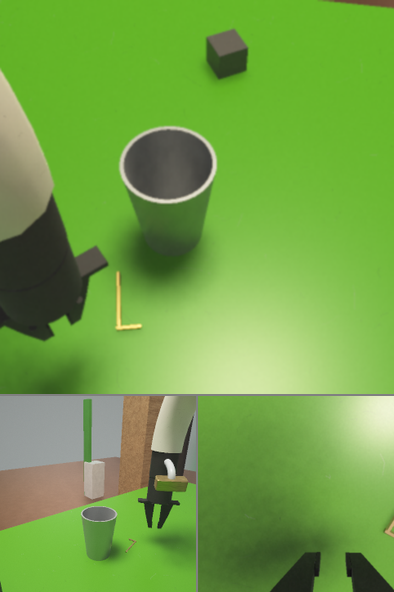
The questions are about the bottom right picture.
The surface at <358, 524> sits 18 centimeters from the camera.
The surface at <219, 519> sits 19 centimeters from the camera.
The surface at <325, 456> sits 17 centimeters from the camera.
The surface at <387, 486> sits 17 centimeters from the camera.
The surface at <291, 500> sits 18 centimeters from the camera.
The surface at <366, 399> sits 15 centimeters from the camera.
